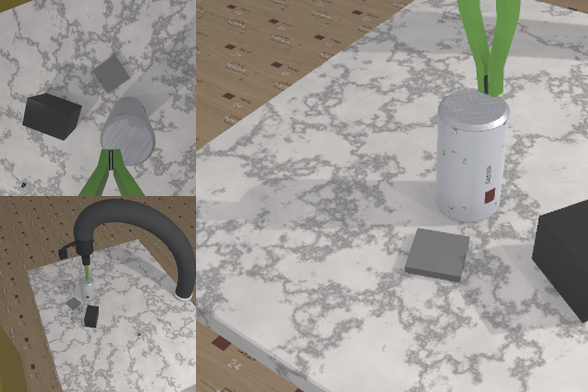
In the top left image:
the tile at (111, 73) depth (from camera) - 266 mm
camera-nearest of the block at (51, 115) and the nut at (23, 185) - the block
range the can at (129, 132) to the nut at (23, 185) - 358 mm
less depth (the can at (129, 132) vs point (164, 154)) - the can at (129, 132)
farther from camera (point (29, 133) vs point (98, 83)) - point (29, 133)
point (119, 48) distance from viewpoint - 262 mm
